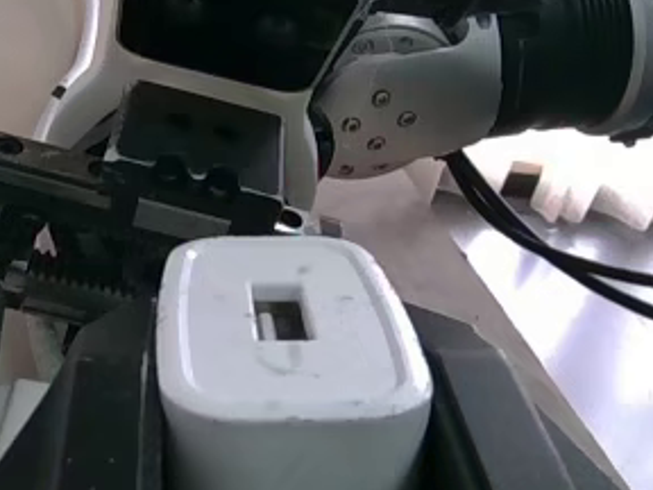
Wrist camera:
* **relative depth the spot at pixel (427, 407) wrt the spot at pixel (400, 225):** -27.4 cm.
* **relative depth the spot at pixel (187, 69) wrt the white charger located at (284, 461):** 12.0 cm.
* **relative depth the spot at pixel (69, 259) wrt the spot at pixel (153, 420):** 12.2 cm.
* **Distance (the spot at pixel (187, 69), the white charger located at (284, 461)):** 13.4 cm.
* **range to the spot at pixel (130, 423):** 6.8 cm.
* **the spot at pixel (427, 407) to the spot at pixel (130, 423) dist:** 2.3 cm.
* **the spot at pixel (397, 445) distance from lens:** 7.0 cm.
